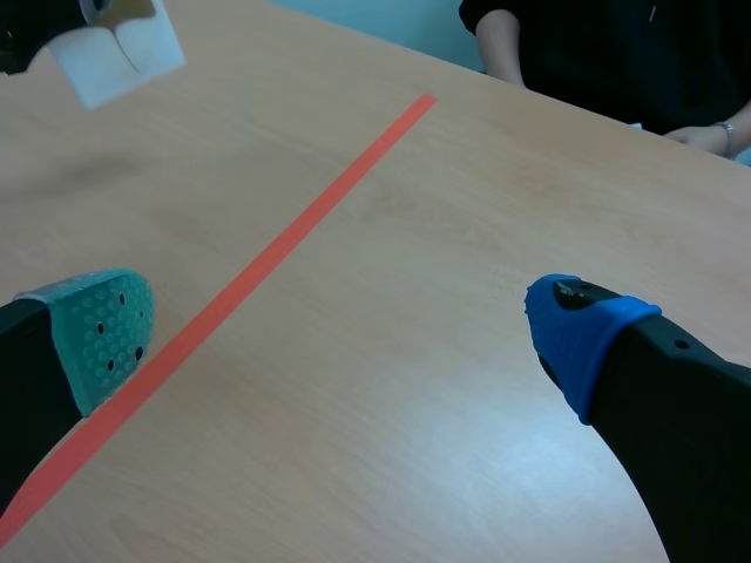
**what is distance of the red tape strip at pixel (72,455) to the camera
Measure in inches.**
11.1 inches

